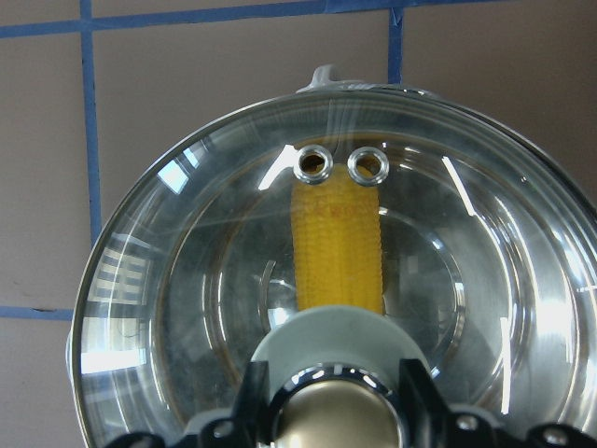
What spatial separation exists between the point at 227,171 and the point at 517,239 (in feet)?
0.505

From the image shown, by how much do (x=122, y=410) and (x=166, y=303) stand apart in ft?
0.176

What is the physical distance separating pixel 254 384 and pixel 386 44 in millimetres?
258

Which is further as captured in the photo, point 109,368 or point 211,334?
point 211,334

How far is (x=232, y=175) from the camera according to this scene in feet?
0.701

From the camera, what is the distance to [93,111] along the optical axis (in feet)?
1.139

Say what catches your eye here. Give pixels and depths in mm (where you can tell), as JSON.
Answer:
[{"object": "corn", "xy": [337, 251], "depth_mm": 228}, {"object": "glass", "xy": [186, 279]}]

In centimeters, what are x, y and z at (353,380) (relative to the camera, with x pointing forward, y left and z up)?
(13.9, -1.6, -5.1)

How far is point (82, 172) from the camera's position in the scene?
0.353 metres

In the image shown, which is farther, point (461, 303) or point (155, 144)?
point (155, 144)

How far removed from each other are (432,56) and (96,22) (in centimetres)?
26.1

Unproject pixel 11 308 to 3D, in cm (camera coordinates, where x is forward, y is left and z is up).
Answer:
(37.4, 25.6, -7.6)

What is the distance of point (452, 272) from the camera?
0.907 ft

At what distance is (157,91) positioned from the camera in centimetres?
33.7

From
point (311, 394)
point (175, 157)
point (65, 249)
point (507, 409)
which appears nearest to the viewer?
point (311, 394)

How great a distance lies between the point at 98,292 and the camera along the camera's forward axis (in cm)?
19.7

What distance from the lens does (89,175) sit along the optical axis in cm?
35.2

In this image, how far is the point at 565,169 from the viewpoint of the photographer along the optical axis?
0.971 feet
